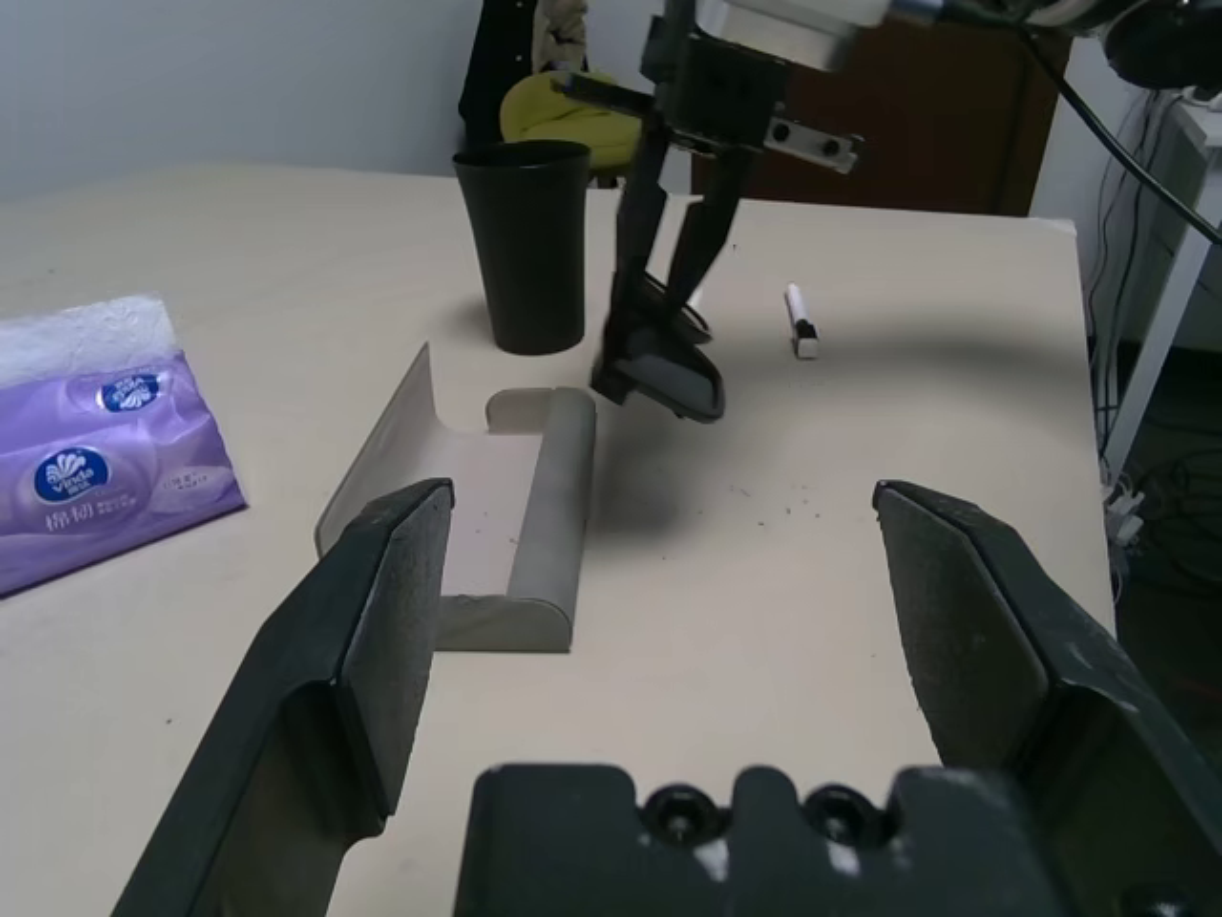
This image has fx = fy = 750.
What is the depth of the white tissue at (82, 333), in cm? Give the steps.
True size: about 2.7 cm
Opposite edges: (79, 309), (89, 371)
Size in pixels = sqrt((89 - 79)^2 + (371 - 309)^2) = 63 px
Depth = focal length * true size / size in pixels = 750 * 2.7 / 63 = 32.1 cm
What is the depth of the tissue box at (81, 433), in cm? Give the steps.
True size: about 10.4 cm
Opposite edges: (40, 319), (123, 549)
Size in pixels = sqrt((123 - 40)^2 + (549 - 319)^2) = 245 px
Depth = focal length * true size / size in pixels = 750 * 10.4 / 245 = 31.8 cm
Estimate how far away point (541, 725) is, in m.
0.240
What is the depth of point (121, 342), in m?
0.331
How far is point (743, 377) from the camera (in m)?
0.436
